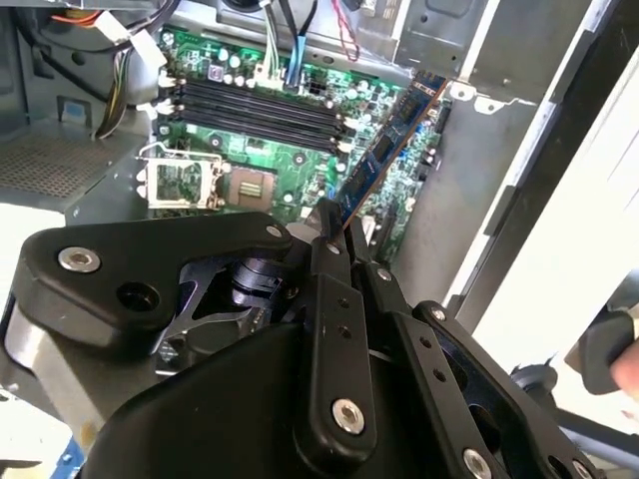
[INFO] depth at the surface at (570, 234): 0.431 m.
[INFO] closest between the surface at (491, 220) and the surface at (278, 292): The surface at (278, 292).
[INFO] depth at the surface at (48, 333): 0.065 m.
